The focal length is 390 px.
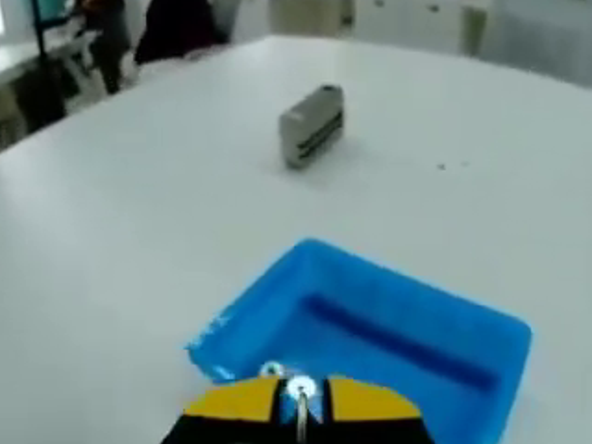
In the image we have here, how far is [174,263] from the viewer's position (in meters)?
0.34

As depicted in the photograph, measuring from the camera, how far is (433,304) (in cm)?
23.2

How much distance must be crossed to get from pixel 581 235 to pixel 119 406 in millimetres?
440

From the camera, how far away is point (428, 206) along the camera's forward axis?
0.39 meters

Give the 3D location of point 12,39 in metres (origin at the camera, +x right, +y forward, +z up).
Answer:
(-2.673, 2.664, 1.629)

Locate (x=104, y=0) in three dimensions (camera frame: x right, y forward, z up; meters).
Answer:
(-1.063, 1.721, 1.190)

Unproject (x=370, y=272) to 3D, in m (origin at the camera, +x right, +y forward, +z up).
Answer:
(0.049, 0.252, -0.034)

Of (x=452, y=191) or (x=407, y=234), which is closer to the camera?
(x=407, y=234)

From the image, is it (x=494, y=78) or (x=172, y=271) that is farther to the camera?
(x=494, y=78)

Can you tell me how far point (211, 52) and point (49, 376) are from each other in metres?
1.71

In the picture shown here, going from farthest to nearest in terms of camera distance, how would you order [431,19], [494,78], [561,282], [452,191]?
1. [431,19]
2. [494,78]
3. [452,191]
4. [561,282]

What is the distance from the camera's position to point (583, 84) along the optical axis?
42.33 inches

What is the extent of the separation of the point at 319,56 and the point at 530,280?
0.75 m

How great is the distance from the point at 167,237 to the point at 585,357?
1.257ft

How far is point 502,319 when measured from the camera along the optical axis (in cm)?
21.0

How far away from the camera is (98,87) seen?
1971 millimetres

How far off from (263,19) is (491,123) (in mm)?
2522

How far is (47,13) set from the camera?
1.21 m

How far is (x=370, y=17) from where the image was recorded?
225.7 cm

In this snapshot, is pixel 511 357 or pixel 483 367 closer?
pixel 511 357

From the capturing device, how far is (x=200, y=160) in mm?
494

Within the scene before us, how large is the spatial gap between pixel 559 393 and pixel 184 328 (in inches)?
11.01

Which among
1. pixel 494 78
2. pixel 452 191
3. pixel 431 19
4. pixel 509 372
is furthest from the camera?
pixel 431 19
